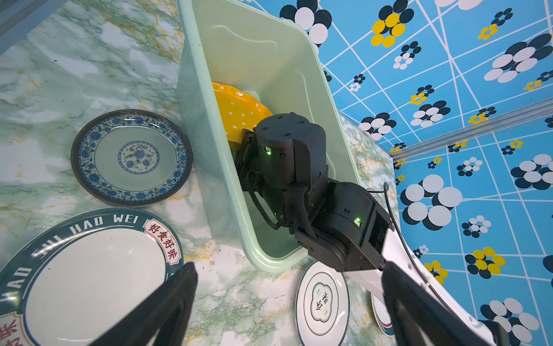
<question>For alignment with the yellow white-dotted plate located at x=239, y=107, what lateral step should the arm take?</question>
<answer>Left by 10.7 cm</answer>
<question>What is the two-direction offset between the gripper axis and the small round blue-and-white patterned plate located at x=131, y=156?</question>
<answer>Left by 25.3 cm and down by 4.7 cm</answer>
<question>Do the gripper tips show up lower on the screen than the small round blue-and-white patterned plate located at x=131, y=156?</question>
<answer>Yes</answer>
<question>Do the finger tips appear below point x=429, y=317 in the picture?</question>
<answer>No</answer>
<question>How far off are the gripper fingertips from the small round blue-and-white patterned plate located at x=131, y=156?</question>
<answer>34.2 cm</answer>
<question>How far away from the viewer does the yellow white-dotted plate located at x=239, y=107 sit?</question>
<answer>45.3 cm</answer>
